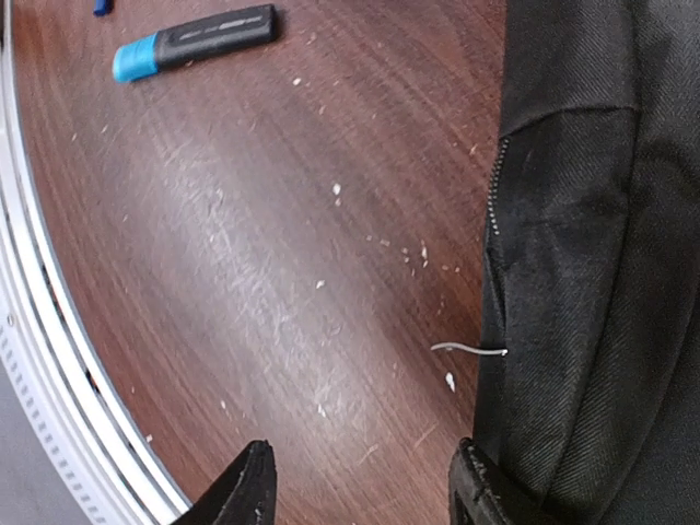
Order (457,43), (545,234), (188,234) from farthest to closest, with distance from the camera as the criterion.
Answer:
(188,234) > (457,43) > (545,234)

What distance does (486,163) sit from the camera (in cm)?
16.0

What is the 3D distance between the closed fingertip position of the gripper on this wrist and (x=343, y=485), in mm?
103

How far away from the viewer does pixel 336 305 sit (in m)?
0.17

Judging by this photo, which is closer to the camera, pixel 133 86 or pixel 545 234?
pixel 545 234

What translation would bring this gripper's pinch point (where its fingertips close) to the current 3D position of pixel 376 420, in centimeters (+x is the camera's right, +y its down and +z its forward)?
(0.9, 2.3, 7.7)

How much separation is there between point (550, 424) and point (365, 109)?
0.15m

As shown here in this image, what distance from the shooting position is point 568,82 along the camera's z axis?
65 millimetres

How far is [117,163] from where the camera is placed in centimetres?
19.0

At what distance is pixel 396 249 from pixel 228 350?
0.10 m

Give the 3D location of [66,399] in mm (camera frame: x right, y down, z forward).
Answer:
(-212, 102, 201)

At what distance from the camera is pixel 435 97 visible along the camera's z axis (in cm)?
16.2

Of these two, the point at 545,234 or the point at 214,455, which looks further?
the point at 214,455

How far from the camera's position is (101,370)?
19.5 cm

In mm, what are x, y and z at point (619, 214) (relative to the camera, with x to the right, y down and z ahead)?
(51, -9, 59)

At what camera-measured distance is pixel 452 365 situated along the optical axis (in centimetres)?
16.4

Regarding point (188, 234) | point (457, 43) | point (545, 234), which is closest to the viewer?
point (545, 234)

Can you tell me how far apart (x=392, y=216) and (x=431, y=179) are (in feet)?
0.08

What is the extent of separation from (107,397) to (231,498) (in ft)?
0.63

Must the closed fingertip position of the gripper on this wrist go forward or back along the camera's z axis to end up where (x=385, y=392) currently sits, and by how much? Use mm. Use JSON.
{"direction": "forward", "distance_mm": 76}

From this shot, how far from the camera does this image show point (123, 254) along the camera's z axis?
0.19 m

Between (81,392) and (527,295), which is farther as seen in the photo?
(81,392)

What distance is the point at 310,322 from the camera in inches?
6.81

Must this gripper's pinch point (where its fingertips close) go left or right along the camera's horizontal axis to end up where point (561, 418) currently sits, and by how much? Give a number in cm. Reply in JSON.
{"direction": "right", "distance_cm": 3.9}

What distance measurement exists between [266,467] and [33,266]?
252mm

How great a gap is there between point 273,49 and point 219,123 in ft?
0.16

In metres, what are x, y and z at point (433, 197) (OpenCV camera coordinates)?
(0.035, -0.028, 0.164)
